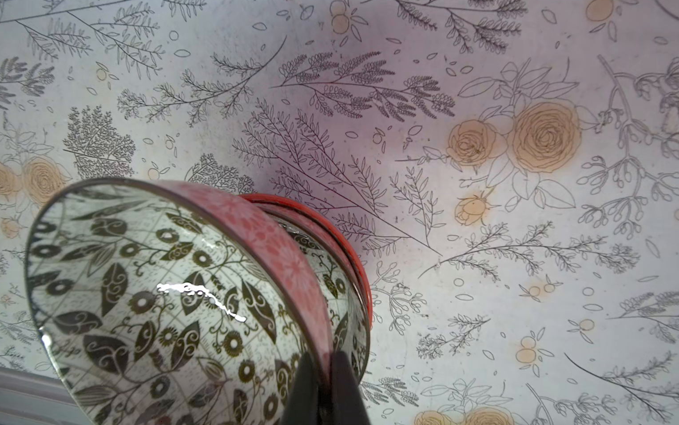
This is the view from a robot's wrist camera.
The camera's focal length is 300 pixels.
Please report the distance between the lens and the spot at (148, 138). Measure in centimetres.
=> Roughly 20.8 cm from the viewpoint.
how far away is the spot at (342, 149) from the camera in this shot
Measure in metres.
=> Roughly 0.196 m from the viewpoint.
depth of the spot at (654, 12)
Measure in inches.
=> 6.4 in.
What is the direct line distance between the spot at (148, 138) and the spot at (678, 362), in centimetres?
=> roughly 38.5 cm
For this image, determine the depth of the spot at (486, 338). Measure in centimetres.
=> 22.0 cm, roughly.
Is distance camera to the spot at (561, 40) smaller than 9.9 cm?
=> no
